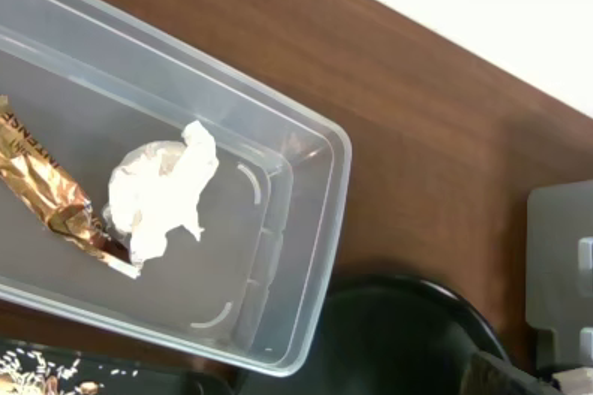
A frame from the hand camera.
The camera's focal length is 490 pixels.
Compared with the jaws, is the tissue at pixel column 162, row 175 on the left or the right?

Left.

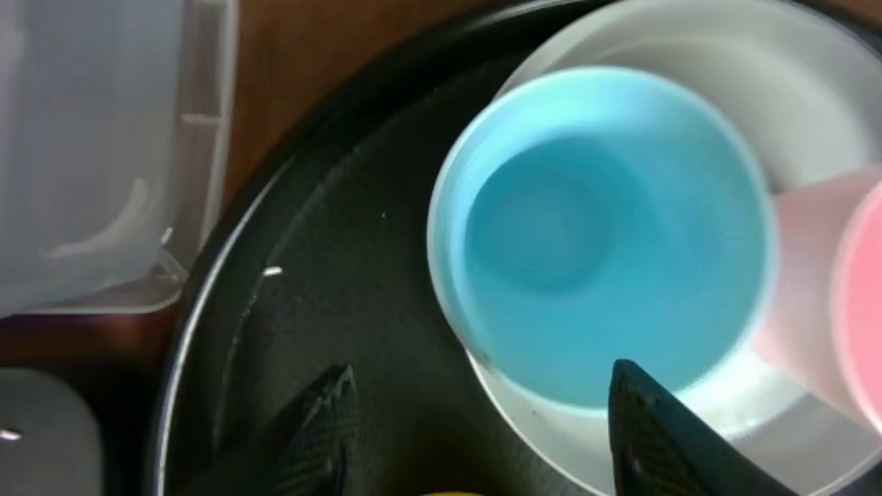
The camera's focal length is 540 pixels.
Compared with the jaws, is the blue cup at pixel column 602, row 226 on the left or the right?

Right.

